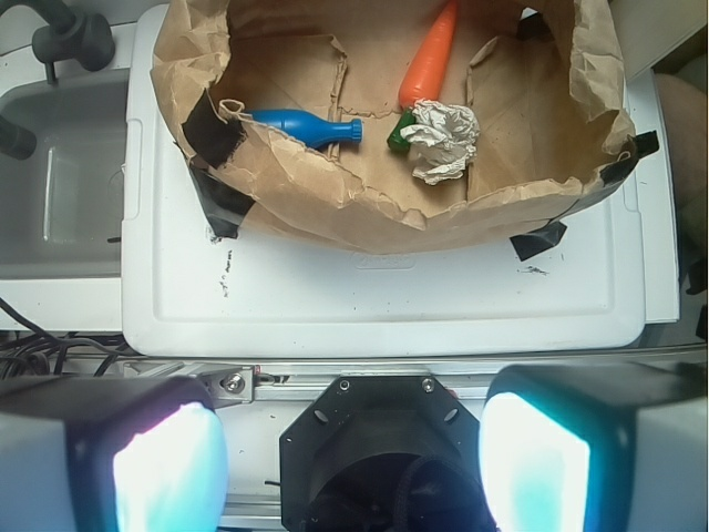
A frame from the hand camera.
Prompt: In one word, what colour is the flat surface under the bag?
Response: White

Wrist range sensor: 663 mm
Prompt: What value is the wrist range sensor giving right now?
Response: The wrist range sensor reads 663 mm.

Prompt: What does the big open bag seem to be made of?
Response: Brown paper

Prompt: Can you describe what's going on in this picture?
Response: A brown paper bag held in place with black tape sits open on a white plastic surface, with a blue bottle, an orange carrot and a crumpled whitish wad inside. A grey basin with a dark faucet is at the left. Parts of the robot's gripper, with brightly glowing pads, show along the bottom.

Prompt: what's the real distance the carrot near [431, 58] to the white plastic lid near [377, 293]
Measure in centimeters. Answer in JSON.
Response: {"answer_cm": 18.1}

